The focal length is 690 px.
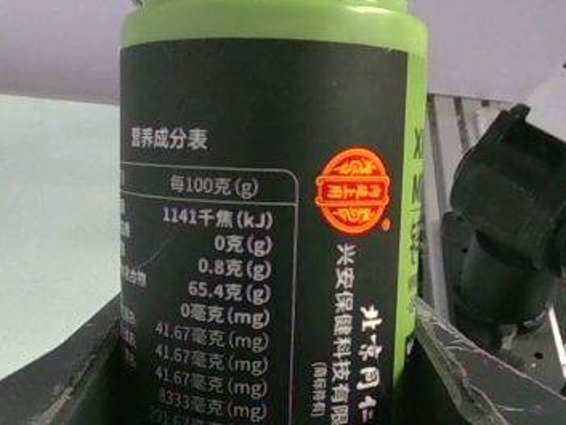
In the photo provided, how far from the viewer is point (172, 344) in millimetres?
101

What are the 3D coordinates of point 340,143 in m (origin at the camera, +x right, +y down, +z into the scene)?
(0.008, -0.010, 0.096)

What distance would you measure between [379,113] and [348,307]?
2.8cm

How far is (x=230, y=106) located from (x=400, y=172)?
0.089ft

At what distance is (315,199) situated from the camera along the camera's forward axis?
0.314 feet

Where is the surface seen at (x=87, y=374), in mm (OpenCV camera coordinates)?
(-28, 23, 98)

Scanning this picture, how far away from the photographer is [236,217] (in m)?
0.096

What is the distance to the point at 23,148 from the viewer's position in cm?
64.2

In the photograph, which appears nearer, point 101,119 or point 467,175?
point 467,175

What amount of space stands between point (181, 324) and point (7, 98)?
685 millimetres

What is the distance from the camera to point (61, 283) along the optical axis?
509mm

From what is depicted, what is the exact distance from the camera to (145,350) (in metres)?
0.105

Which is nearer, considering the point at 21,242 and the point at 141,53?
the point at 141,53

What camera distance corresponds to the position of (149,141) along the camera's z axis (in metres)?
0.101

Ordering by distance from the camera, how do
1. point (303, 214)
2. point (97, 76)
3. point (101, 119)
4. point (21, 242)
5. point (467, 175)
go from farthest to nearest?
point (97, 76), point (101, 119), point (21, 242), point (467, 175), point (303, 214)

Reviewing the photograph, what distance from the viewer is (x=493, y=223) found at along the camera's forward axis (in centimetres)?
42.3

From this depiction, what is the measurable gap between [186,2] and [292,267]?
0.039 meters
